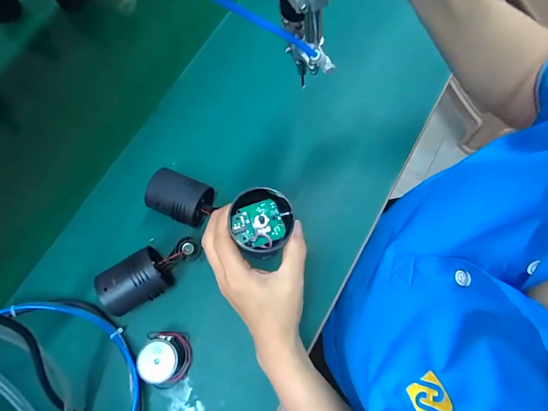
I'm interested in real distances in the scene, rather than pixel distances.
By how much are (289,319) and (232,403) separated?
171 millimetres

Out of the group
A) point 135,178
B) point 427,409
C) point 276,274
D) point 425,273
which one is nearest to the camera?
point 427,409

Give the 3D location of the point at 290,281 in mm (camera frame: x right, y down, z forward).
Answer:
(14, 66, 287)

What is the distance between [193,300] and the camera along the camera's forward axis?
403 millimetres

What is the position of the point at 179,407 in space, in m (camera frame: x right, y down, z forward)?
(-0.106, 0.228, 0.372)

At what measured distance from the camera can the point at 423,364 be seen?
21.4cm

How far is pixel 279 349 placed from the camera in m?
0.289

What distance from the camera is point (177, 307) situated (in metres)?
0.401

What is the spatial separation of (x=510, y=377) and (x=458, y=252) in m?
0.081

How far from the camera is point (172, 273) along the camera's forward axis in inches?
16.26

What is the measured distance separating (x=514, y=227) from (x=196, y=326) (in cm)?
33.5

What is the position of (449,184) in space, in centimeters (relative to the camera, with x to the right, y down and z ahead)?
(13.6, -1.6, 25.5)

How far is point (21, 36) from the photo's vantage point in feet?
1.775

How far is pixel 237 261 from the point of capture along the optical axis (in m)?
0.279

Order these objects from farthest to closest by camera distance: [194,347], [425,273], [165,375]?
1. [194,347]
2. [165,375]
3. [425,273]

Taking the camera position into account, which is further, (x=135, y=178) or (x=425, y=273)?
(x=135, y=178)

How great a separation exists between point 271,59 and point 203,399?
1.484 ft

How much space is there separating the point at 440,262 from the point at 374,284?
0.194ft

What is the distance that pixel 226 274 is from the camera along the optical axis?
28.2 cm

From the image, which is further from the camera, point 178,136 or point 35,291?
point 178,136

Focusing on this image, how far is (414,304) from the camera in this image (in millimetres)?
239

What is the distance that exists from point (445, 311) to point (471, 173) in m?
0.102
